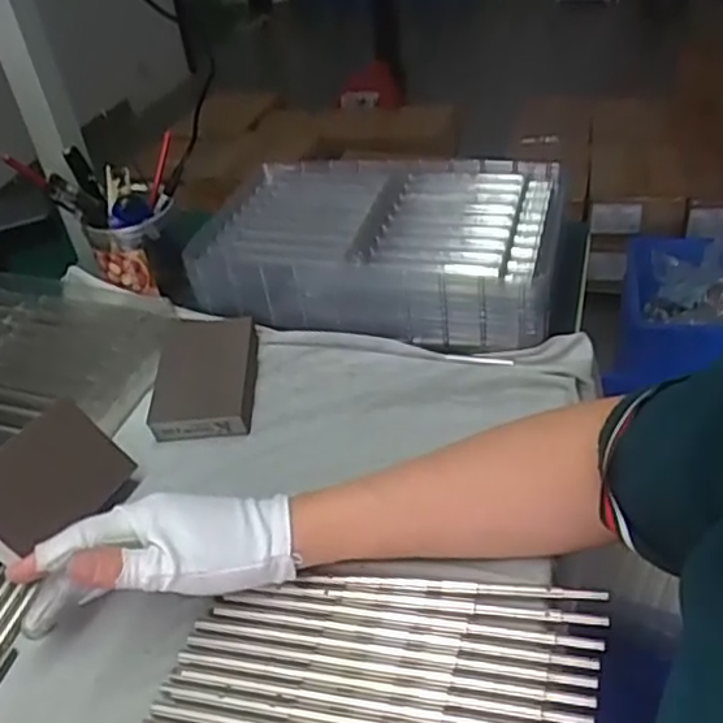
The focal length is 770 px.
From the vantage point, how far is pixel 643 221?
173.0cm

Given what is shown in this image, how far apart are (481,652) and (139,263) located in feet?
1.36

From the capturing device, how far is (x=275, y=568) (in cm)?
41.2

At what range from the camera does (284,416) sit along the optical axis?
0.56m

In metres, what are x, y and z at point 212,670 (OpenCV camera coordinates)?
(-0.079, 0.163, 0.406)

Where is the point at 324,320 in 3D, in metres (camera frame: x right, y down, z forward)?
(-0.029, -0.032, 0.606)

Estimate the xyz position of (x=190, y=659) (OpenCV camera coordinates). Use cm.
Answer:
(-9.2, 16.0, 41.1)

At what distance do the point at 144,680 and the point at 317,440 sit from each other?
196mm

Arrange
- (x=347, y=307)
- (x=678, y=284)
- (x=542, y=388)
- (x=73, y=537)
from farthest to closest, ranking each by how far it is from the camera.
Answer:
(x=678, y=284) > (x=347, y=307) > (x=542, y=388) > (x=73, y=537)

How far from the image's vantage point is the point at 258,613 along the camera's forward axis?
42.8 centimetres

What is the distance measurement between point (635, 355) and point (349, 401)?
960mm

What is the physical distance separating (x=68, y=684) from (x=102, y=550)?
0.09m

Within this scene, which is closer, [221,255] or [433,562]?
[433,562]

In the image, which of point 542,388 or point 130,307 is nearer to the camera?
point 542,388

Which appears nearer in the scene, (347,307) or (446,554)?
(446,554)

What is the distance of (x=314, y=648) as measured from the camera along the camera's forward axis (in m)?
0.41

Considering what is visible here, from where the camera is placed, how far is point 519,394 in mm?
538

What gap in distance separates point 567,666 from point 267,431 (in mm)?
262

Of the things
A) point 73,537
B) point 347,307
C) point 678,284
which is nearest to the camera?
point 73,537

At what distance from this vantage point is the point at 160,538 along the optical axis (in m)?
0.40

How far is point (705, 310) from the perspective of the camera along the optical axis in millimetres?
1433

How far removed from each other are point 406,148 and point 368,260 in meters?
1.37

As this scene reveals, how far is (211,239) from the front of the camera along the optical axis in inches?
24.91
